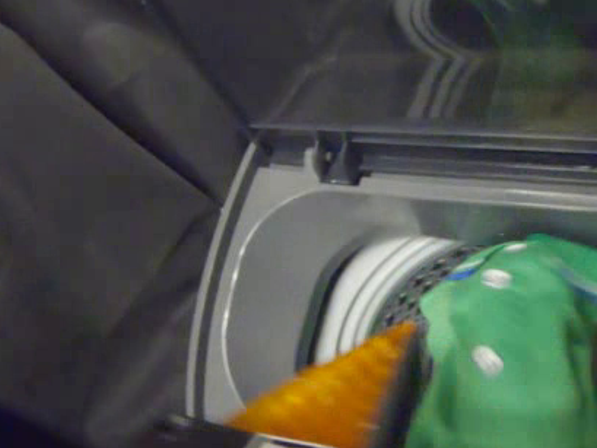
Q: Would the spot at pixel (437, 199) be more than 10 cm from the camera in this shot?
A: yes
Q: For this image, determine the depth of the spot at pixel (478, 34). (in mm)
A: about 166 mm
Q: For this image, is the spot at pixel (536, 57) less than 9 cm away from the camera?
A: no
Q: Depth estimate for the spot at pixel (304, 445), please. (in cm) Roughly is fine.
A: about 10 cm
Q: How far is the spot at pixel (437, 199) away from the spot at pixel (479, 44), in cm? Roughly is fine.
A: about 9 cm
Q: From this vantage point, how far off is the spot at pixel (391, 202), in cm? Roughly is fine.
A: about 24 cm
